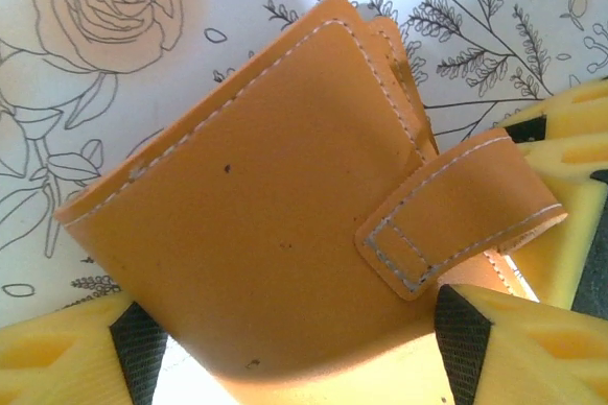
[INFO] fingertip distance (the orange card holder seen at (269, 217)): 3.2 cm
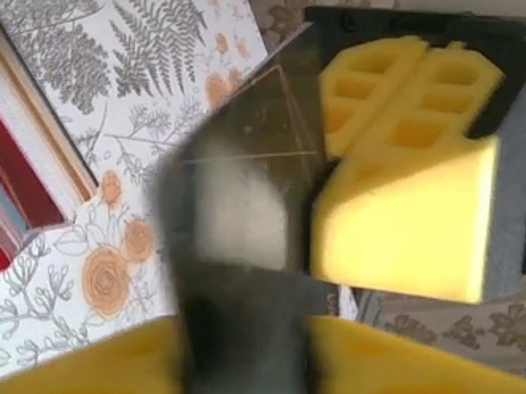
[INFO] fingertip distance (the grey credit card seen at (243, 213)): 2.1 cm
